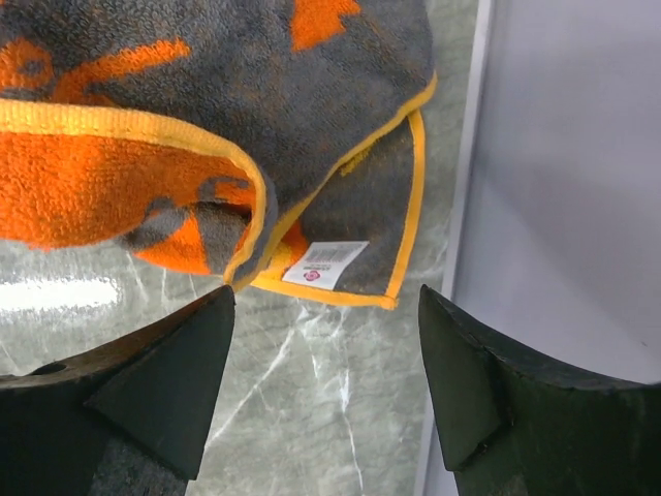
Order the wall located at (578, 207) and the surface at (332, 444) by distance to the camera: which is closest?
wall located at (578, 207)

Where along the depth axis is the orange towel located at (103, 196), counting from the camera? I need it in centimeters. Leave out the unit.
11.4

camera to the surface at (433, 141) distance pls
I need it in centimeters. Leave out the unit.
21.9

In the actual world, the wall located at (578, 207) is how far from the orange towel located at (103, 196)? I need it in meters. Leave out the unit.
0.178

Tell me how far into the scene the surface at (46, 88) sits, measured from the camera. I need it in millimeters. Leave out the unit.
135

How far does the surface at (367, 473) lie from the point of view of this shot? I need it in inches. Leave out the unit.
11.2

